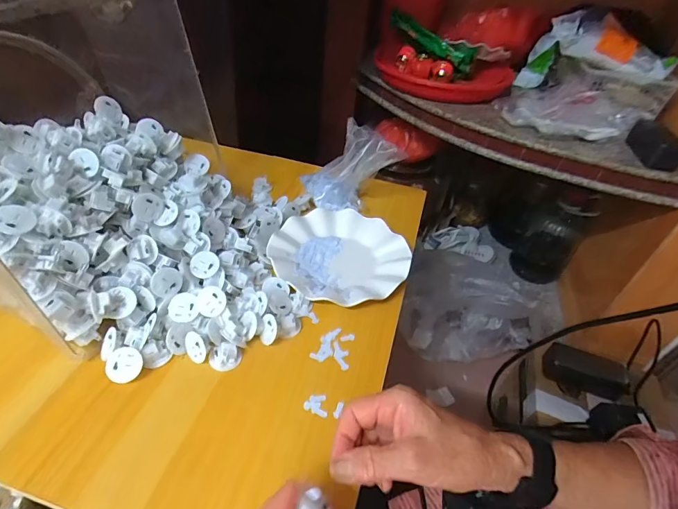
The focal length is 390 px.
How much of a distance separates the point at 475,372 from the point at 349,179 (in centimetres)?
69.1

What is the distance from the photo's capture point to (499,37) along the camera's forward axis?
3.290ft

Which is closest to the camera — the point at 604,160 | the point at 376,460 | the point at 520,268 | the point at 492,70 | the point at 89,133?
the point at 376,460

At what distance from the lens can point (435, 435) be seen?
278 mm

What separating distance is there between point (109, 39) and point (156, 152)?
15.85 inches

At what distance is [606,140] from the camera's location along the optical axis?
80.7cm

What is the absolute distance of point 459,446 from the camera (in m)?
0.275

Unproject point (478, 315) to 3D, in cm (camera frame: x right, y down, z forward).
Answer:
(37.1, 16.1, 103.9)

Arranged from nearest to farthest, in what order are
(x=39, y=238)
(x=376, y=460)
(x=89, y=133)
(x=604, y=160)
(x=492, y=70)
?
(x=376, y=460)
(x=39, y=238)
(x=89, y=133)
(x=604, y=160)
(x=492, y=70)

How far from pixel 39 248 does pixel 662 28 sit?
1254 mm

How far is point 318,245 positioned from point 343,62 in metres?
0.844

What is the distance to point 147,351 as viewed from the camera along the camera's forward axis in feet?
1.298

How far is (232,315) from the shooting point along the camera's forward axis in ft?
1.409

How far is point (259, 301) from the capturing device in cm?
44.8

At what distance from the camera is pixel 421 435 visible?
281 millimetres

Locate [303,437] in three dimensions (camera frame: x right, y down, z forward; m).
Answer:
(-0.033, 0.171, 0.367)

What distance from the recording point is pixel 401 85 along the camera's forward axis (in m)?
0.951

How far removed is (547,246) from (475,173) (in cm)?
31.2

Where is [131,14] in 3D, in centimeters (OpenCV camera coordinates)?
(-35.3, -40.8, 66.4)

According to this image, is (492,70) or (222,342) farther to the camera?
(492,70)

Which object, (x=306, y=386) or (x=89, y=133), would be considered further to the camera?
(x=89, y=133)

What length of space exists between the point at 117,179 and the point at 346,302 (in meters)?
0.298
